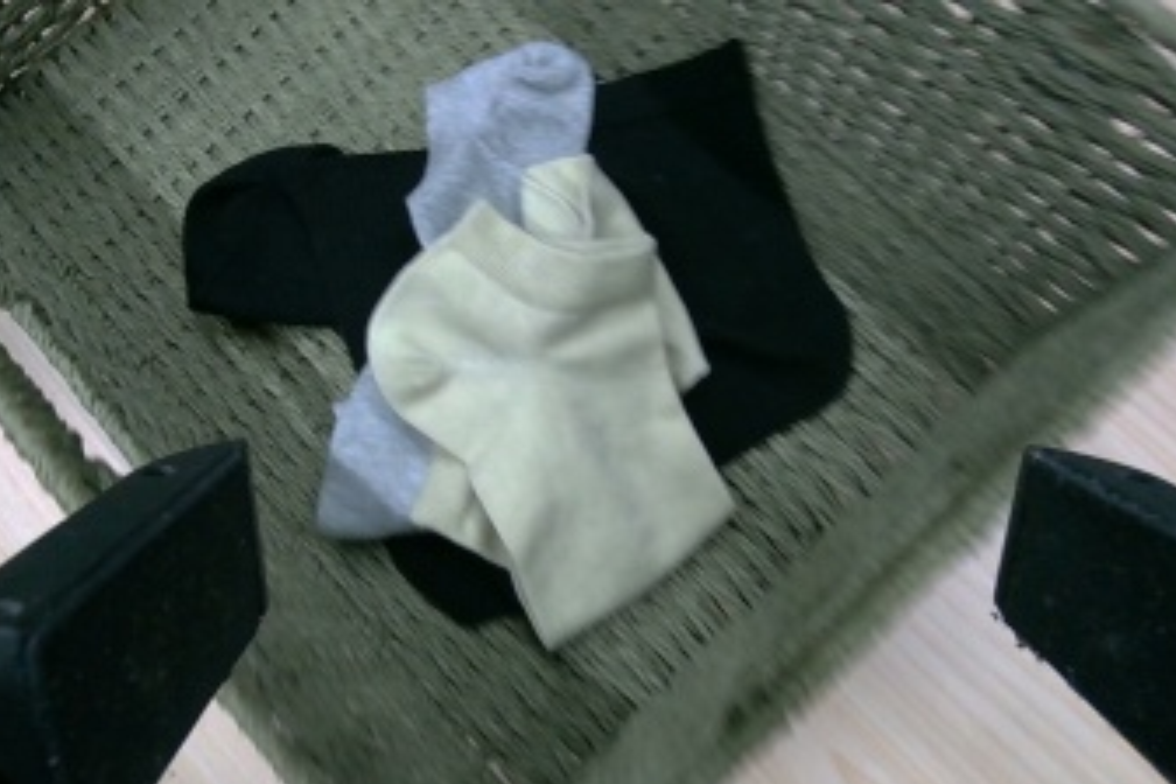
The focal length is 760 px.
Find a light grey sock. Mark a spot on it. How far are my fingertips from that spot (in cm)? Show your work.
Where the fingertips would meet: at (622, 463), depth ≈ 11.2 cm
Light grey sock: at (509, 113), depth ≈ 28.2 cm
Ahead = object depth - fingertip depth = 28.2 - 11.2 = 17.0 cm
Right of the fingertips ≈ -2.8 cm
Down from the fingertips ≈ -12.0 cm
Straight-line distance = sqrt(ahead^2 + right^2 + down^2) = sqrt(17.0^2 + (-2.8)^2 + (-12.0)^2) = 21.0 cm
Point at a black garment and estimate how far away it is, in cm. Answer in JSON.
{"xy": [299, 236], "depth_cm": 29.2}
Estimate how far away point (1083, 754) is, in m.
0.250
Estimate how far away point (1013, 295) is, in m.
0.270
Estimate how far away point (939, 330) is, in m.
0.275
